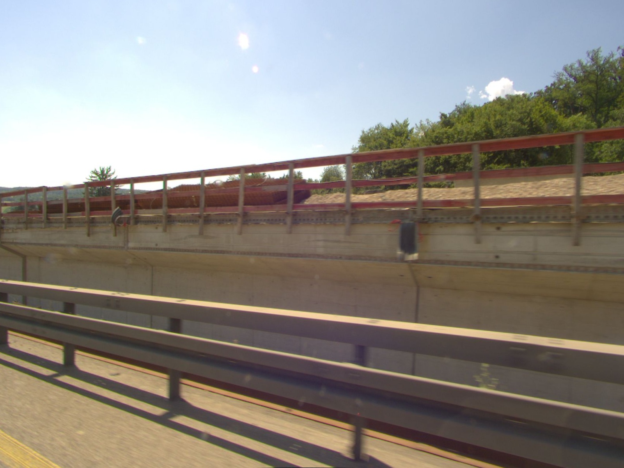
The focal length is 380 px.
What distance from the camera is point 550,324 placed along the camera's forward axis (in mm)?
8133

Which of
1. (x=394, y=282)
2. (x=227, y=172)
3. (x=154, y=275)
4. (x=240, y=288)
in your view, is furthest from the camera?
(x=154, y=275)

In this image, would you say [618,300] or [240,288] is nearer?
[618,300]

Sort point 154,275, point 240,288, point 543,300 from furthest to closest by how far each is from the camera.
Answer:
point 154,275 → point 240,288 → point 543,300

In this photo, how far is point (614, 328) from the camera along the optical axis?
300 inches

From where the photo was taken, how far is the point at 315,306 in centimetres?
1090

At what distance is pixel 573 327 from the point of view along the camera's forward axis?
7.92 meters

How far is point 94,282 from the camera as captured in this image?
646 inches

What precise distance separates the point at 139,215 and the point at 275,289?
5497mm

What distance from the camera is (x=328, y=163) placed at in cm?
936

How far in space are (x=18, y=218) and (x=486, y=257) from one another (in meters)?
19.9

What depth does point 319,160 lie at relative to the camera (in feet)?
31.0

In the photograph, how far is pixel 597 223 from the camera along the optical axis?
6.82m

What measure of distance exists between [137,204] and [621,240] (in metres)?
14.7

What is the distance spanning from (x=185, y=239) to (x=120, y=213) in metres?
2.73

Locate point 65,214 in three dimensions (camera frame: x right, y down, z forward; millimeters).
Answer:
(-9795, -738, 15011)

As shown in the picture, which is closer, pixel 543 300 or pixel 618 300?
pixel 618 300

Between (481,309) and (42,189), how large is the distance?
17425 millimetres

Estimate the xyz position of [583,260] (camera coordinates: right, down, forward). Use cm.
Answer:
(485, 46, 695)

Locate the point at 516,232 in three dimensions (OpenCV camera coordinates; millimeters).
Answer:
(3923, -31, 7443)

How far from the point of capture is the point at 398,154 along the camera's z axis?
8.50 metres

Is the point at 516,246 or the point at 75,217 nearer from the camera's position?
the point at 516,246

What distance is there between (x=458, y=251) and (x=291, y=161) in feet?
14.8
